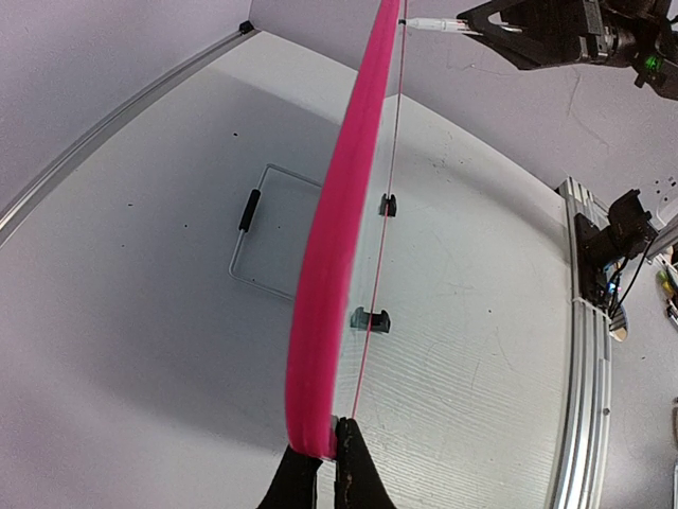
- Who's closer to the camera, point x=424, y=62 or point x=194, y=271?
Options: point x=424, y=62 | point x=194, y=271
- point x=194, y=271
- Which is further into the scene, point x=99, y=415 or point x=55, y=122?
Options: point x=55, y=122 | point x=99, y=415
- point x=55, y=122
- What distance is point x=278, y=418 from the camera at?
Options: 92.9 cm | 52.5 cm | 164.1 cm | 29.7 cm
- 29.7 cm
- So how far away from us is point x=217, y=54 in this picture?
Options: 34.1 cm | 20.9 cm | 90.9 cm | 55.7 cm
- 55.7 cm
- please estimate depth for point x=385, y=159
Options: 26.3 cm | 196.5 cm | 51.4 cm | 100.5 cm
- 51.4 cm
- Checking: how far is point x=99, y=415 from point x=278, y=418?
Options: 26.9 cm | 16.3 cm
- 16.3 cm
